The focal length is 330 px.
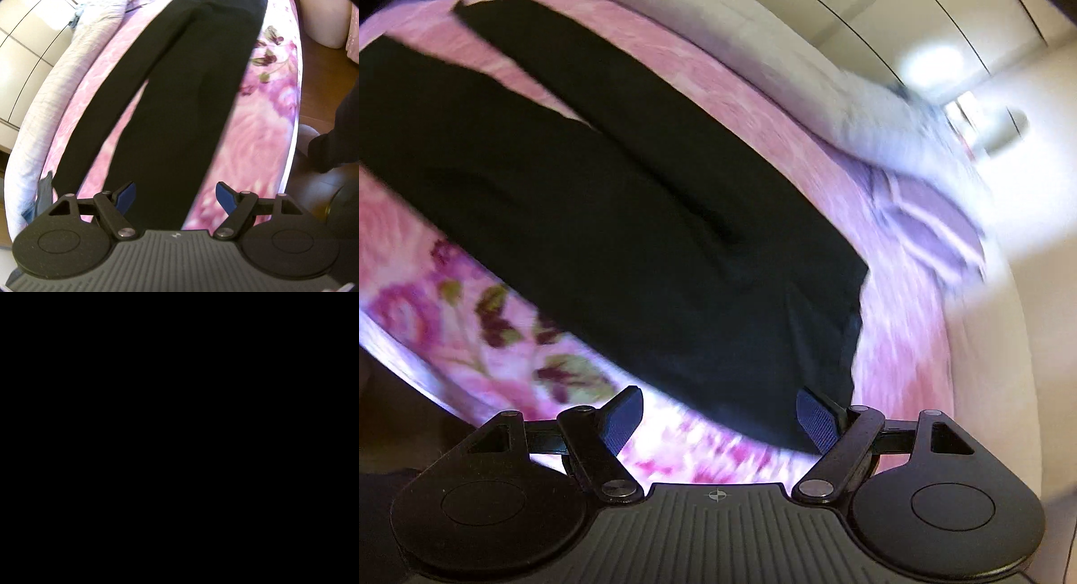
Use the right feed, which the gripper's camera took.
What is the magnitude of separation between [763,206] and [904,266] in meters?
0.566

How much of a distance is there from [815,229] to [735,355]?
12.76 inches

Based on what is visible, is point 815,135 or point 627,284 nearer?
point 627,284

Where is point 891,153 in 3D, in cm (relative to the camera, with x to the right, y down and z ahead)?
(48.2, -42.1, 73.1)

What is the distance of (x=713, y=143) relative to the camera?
512mm

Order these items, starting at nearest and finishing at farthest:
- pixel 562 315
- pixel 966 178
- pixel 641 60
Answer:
pixel 562 315, pixel 641 60, pixel 966 178

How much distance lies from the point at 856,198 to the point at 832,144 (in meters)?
0.162

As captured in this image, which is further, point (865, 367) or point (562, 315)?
point (865, 367)

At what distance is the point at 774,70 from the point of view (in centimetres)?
64.6

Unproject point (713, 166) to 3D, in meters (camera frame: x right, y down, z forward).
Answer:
(0.002, -0.222, 0.488)

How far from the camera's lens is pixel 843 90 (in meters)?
0.782

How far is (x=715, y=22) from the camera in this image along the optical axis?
575 millimetres

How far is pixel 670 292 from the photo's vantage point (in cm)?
37.0

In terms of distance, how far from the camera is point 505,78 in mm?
341

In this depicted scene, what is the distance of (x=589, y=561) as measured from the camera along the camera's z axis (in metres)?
0.038

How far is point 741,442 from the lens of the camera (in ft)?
1.175

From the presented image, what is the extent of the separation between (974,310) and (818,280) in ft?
2.567

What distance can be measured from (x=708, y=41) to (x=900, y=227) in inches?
28.10

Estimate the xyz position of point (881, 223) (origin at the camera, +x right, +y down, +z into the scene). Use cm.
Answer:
(47.7, -24.5, 83.4)

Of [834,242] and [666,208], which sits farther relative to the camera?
[834,242]

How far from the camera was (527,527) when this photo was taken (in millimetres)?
42

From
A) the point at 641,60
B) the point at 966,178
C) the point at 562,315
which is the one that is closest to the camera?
the point at 562,315

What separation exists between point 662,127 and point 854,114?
0.582 metres
